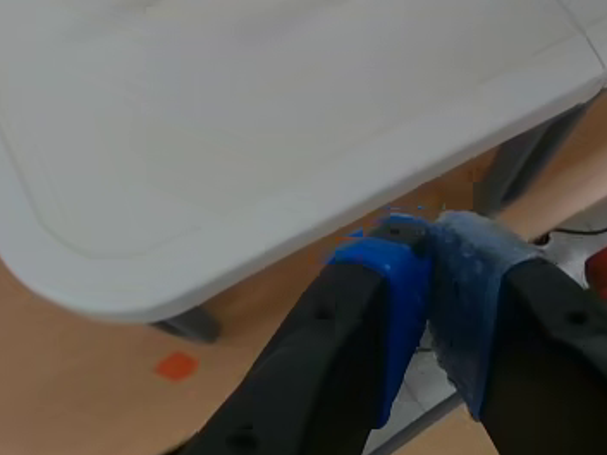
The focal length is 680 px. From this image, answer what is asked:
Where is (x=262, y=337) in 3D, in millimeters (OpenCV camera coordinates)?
(-29, 80, 498)

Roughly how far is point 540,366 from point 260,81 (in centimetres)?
23.7

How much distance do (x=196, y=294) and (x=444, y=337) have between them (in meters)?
0.180

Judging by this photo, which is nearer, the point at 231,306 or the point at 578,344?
the point at 578,344

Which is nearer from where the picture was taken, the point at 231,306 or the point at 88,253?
the point at 88,253

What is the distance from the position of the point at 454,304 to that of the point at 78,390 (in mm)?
436

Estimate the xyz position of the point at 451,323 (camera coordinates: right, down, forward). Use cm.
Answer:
(2.7, 1.8, 12.1)

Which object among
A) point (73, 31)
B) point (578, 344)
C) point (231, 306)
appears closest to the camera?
point (578, 344)

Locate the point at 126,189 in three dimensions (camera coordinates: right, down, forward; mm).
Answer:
(-74, -16, 293)

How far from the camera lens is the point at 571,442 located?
8.2cm

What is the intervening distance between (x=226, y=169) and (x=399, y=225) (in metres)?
0.176

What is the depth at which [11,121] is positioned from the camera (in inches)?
11.96

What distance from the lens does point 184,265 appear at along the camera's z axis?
28.6 centimetres

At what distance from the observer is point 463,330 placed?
4.56 inches

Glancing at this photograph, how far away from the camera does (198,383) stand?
494 mm

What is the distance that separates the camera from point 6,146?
0.982ft

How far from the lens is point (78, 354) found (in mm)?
506

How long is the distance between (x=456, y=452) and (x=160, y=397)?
8.31 inches

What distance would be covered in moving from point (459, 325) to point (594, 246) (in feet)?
3.867

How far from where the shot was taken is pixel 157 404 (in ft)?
1.617

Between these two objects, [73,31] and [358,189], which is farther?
[73,31]

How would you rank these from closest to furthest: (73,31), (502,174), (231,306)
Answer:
(73,31) → (502,174) → (231,306)

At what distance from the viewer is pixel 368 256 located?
0.110 m
